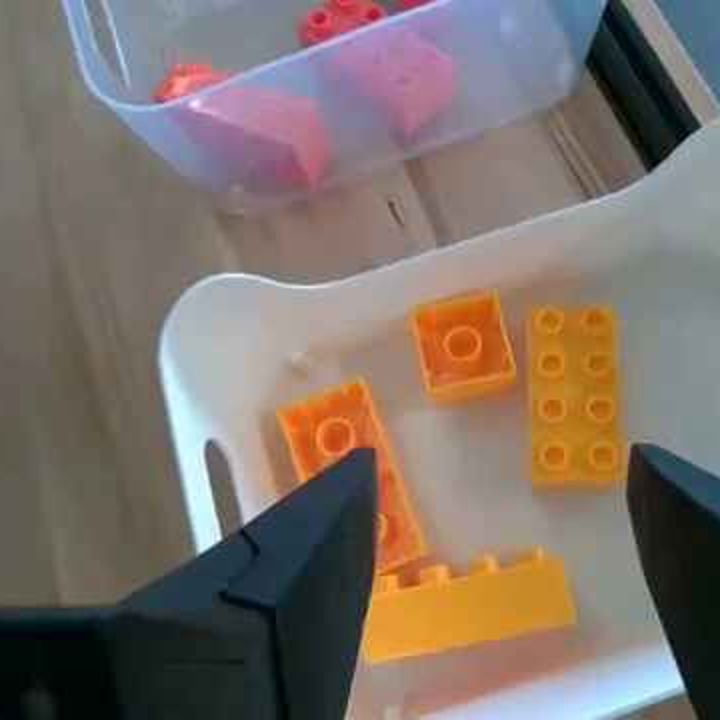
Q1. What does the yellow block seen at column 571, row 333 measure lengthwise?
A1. The length of the yellow block seen at column 571, row 333 is about 0.063 m.

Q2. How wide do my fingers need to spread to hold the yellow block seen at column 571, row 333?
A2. The yellow block seen at column 571, row 333 has a width of 0.031 m.

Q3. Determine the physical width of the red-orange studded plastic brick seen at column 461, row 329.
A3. A grasp on the red-orange studded plastic brick seen at column 461, row 329 requires a jaw opening of about 0.033 m.

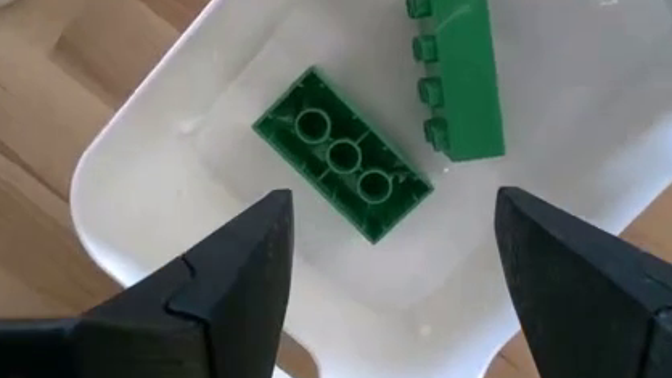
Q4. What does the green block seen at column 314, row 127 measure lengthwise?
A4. The length of the green block seen at column 314, row 127 is about 0.067 m.

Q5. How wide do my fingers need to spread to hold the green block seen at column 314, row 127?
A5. The green block seen at column 314, row 127 has a width of 0.032 m.

